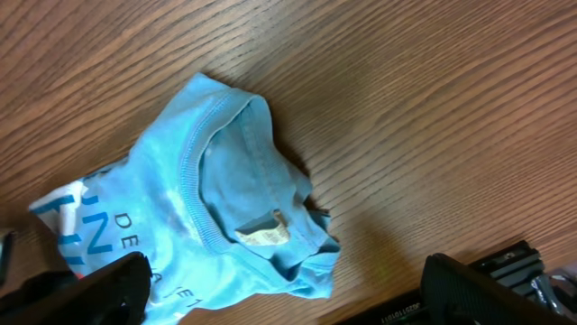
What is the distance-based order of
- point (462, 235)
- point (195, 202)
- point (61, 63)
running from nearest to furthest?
point (195, 202), point (61, 63), point (462, 235)

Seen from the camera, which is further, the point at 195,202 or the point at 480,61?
the point at 480,61

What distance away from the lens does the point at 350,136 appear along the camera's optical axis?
0.26 m

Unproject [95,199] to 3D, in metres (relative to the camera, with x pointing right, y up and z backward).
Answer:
(-0.158, -0.032, -0.240)

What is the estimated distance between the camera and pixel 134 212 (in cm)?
23.0

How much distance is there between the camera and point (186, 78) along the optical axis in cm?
23.9

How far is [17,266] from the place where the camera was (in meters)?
0.30

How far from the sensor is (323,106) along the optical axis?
0.25 metres

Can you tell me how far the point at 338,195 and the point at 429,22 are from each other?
16.4 centimetres

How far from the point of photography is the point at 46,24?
0.729 feet

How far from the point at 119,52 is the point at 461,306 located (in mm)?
267

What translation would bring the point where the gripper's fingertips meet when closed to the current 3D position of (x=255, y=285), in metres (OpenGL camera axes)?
(-0.028, -0.081, -0.178)

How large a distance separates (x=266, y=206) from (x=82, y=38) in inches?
7.64

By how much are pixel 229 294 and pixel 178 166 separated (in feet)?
0.47

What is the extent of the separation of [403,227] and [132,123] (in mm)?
275

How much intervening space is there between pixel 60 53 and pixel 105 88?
1.56 inches

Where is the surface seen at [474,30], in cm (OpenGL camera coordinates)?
(14.9, 10.4, -22.9)

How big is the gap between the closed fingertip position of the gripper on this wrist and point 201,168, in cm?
12.7

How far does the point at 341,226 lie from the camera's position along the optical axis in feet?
0.97

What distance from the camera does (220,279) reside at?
0.852 ft

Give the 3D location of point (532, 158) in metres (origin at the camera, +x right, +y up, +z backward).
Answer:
(0.231, 0.003, -0.272)

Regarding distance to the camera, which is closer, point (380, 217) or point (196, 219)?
point (196, 219)

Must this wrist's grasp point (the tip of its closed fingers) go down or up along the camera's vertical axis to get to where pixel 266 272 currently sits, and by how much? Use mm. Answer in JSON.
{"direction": "down", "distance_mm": 63}

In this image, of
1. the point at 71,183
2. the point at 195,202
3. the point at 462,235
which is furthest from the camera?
the point at 462,235

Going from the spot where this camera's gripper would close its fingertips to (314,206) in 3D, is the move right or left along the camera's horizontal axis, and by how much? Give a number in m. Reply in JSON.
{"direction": "right", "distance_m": 0.028}

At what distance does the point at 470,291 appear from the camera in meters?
0.07

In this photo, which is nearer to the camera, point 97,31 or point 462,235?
point 97,31
